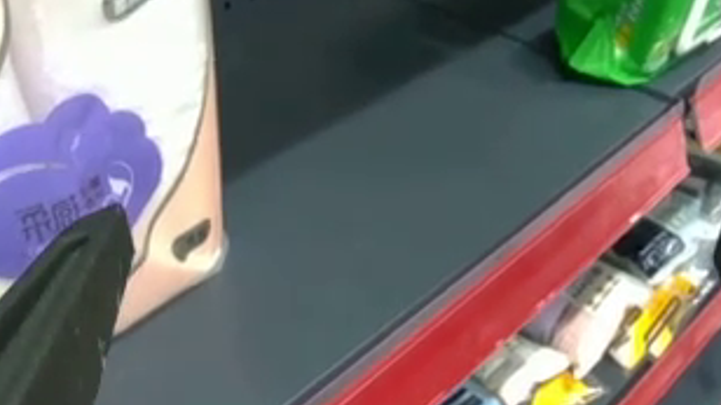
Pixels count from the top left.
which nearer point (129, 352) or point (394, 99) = point (129, 352)
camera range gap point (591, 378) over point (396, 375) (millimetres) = 497
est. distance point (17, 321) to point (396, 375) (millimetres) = 266
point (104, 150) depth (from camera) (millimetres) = 294
